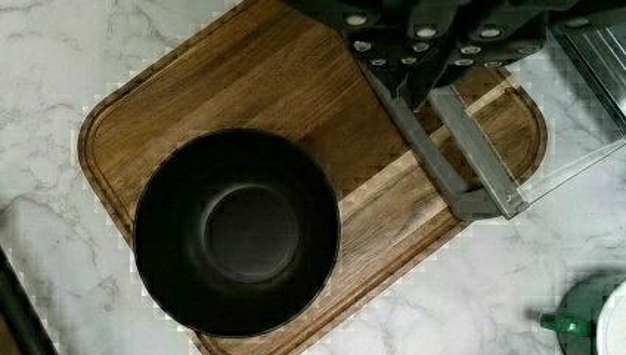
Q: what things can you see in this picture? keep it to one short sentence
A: there's a black bowl on a wooden cutting board, a marble-look surface, a gripper, a clear container and part of a white and green item.
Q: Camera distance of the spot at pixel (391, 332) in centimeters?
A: About 42 cm.
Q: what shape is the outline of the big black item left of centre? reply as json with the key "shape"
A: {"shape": "round"}
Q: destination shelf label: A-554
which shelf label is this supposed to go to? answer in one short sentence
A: it should go to the shelf labelled A-554.
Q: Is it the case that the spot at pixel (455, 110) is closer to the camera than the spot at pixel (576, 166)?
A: Yes.
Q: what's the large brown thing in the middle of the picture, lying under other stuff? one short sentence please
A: it's a wooden cutting board.
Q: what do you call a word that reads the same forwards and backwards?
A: a palindrome
